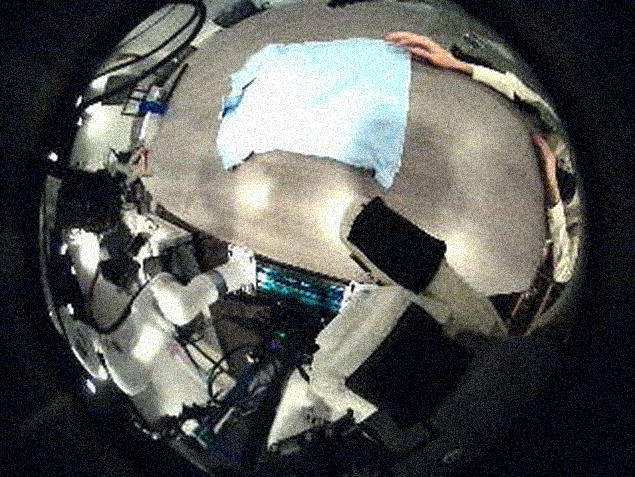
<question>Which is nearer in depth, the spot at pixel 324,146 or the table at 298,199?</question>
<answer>the spot at pixel 324,146</answer>
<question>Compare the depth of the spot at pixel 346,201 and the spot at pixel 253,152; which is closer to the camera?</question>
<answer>the spot at pixel 346,201</answer>
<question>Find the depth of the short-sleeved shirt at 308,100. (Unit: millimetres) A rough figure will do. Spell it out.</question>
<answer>two hundred sixty-six millimetres</answer>
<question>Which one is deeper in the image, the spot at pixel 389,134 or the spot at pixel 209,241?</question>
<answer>the spot at pixel 209,241</answer>
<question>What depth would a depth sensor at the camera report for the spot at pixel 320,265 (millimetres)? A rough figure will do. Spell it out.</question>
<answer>three hundred forty-four millimetres</answer>
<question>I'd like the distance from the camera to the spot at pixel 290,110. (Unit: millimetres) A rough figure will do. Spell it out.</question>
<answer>two hundred eighty-four millimetres</answer>
